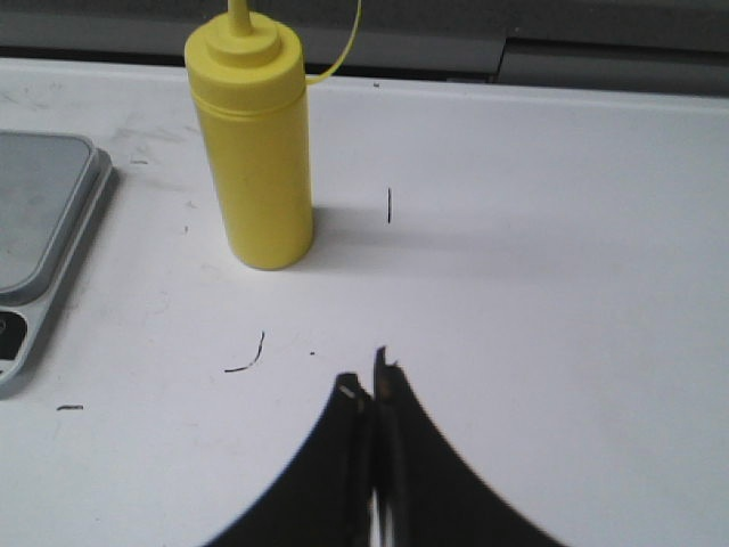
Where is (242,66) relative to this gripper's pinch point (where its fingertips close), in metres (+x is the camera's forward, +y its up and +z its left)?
(0.163, 0.128, 0.062)

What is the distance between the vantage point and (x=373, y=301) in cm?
39.5

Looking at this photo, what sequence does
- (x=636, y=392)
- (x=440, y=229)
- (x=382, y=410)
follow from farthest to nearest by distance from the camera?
(x=440, y=229), (x=636, y=392), (x=382, y=410)

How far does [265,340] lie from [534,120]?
325 millimetres

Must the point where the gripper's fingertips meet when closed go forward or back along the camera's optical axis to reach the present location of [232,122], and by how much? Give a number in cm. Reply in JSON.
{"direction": "forward", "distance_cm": 17.8}

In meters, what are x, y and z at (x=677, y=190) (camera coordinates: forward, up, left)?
(0.474, 0.058, -0.264)

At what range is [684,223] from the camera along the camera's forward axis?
17.79 inches

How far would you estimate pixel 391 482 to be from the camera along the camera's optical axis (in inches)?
3.01

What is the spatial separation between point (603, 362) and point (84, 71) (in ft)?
1.67

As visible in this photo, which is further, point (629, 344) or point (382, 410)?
point (629, 344)

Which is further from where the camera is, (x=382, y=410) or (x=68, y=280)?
(x=68, y=280)

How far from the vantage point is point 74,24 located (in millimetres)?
514

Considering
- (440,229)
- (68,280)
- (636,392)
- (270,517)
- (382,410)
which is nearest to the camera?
(270,517)

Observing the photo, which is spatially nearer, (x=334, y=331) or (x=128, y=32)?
(x=334, y=331)

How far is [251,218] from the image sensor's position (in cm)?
35.9

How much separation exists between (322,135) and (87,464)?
1.022 feet

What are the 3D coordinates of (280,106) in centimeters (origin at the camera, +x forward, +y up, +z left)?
(29.1, 8.0, 4.2)

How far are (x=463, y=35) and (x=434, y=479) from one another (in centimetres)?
49.8

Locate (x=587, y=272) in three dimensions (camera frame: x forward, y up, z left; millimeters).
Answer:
(419, -9, -168)

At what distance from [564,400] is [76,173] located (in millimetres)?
366

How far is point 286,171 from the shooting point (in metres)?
0.33

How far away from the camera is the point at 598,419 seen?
13.77 inches

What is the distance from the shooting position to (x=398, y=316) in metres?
0.39

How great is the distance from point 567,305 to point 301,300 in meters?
0.19

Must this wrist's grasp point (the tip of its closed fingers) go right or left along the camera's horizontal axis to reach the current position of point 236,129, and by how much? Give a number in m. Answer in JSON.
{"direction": "left", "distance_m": 0.069}

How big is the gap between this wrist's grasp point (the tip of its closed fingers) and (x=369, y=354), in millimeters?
256

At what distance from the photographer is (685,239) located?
44.2 centimetres
